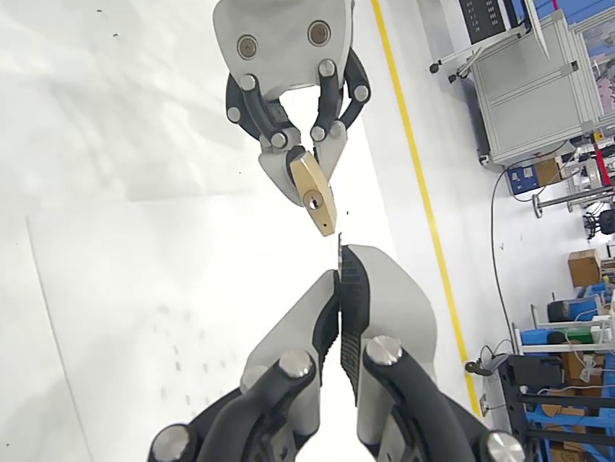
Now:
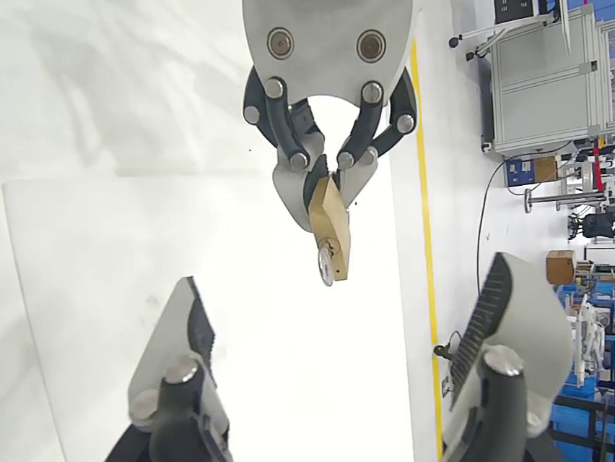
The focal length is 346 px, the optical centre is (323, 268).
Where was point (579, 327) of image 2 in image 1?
[613, 324]
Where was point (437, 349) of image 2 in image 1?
[468, 366]
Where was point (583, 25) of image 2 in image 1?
[556, 30]
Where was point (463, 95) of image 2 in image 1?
[452, 114]
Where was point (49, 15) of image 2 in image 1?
[62, 74]
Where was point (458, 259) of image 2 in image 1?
[475, 272]
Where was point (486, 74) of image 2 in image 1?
[471, 92]
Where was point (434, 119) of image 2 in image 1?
[427, 140]
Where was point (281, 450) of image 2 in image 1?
[308, 454]
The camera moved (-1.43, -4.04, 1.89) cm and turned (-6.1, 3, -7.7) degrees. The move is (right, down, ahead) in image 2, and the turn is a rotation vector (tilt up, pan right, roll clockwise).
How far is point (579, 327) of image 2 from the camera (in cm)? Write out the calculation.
Match in image 1: (613, 324)
Lens distortion: too large to triangulate
Estimated depth ~ 271.1 cm
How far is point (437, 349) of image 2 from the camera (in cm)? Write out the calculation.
Match in image 1: (468, 366)
Lens distortion: small
With the camera's turn undone = (468, 366) rotated by (6.1, -3, 7.7) degrees = (432, 342)
Disparity in y = 342 - 349 = -7 px, too small to triangulate
Estimated depth ~ 237.7 cm
